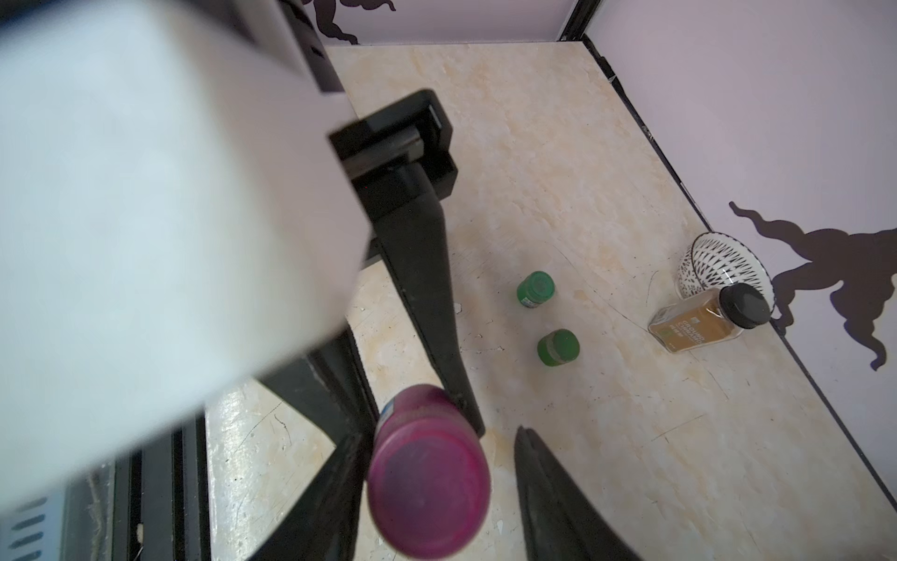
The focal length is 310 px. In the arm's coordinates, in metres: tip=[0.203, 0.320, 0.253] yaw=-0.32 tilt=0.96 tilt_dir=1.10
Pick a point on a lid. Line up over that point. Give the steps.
Lid: at (426, 490)
Spot straight below the gripper: (439, 449)
Error right in the picture ≈ -0.006 m
Error up in the picture ≈ -0.008 m
Picture right, in the arm's axes = (cos(yaw), sin(yaw)) = (cos(-0.32), sin(-0.32)) = (0.949, -0.315)
Picture up, in the arm's axes = (-sin(yaw), cos(yaw)) = (0.315, 0.949)
Move = error right · picture right + error up · picture up = -0.006 · (0.949, -0.315) + (-0.008) · (0.315, 0.949) = (-0.008, -0.006) m
Target = tip + move = (0.203, 0.320) + (-0.008, -0.006) = (0.195, 0.314) m
Length of the move = √((-0.008)² + (-0.006)²) = 0.010 m
Already lined up (within 0.02 m)? 0.010 < 0.02, so yes
